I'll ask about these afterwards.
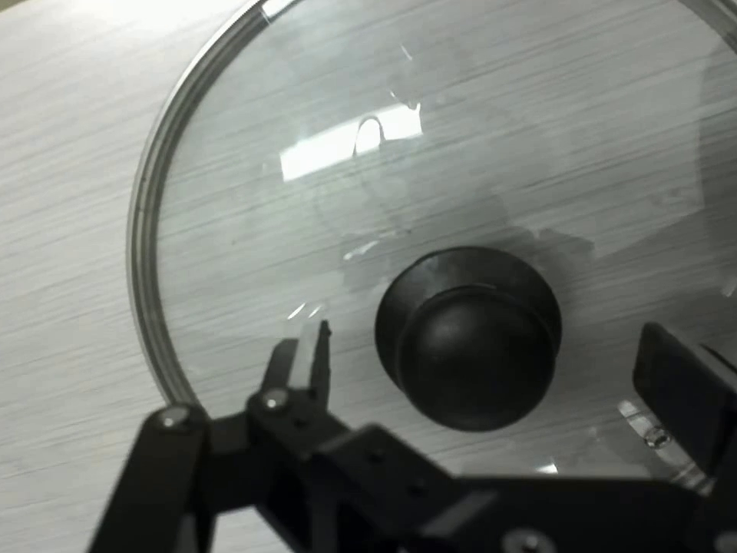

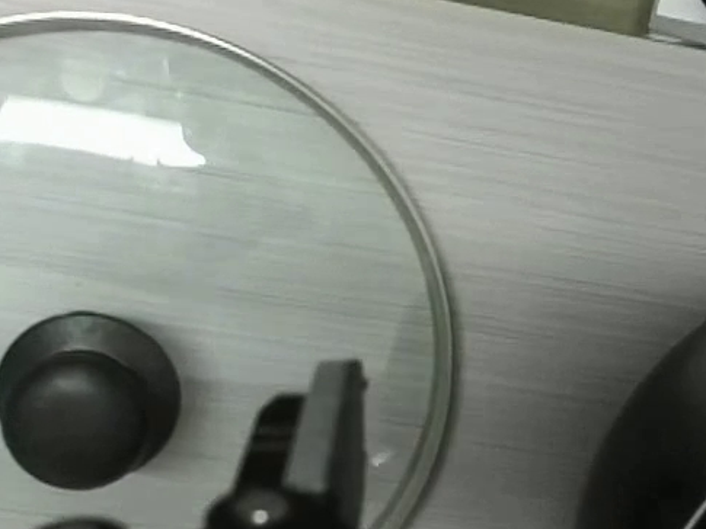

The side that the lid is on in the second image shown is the left.
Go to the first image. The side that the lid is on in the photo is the right.
